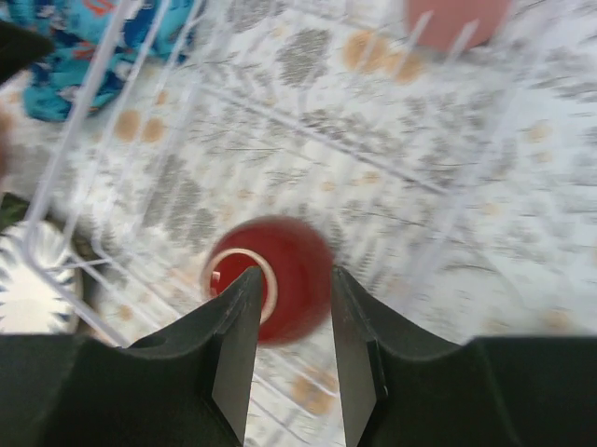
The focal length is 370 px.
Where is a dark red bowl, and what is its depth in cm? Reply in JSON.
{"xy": [293, 256], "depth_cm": 26.8}
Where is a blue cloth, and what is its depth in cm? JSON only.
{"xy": [76, 23], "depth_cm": 39.7}
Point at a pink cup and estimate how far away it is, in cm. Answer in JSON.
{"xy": [452, 14], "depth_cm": 27.4}
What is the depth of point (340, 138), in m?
0.336
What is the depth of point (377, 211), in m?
0.320
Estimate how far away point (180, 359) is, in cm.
5.4
